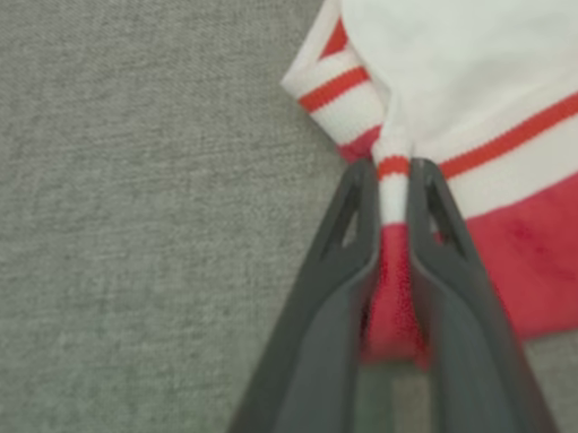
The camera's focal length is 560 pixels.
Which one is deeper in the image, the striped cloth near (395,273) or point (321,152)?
point (321,152)
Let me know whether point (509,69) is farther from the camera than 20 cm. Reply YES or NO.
NO.
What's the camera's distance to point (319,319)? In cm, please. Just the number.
7.2
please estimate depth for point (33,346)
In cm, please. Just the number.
10.7
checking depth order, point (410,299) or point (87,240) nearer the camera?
point (410,299)
